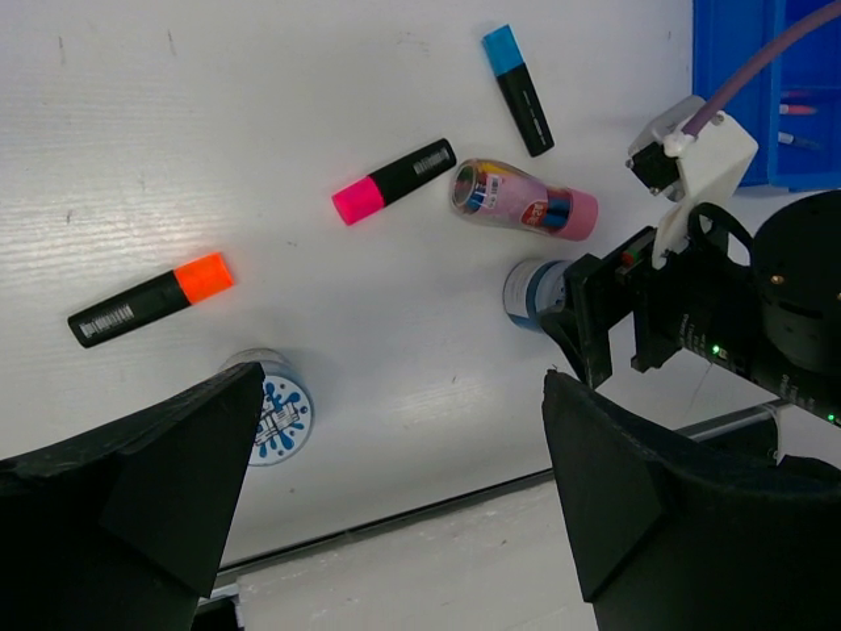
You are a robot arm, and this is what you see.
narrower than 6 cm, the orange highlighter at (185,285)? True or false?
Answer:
true
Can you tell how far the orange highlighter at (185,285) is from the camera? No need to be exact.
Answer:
35 cm
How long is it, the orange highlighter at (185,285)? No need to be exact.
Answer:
10 cm
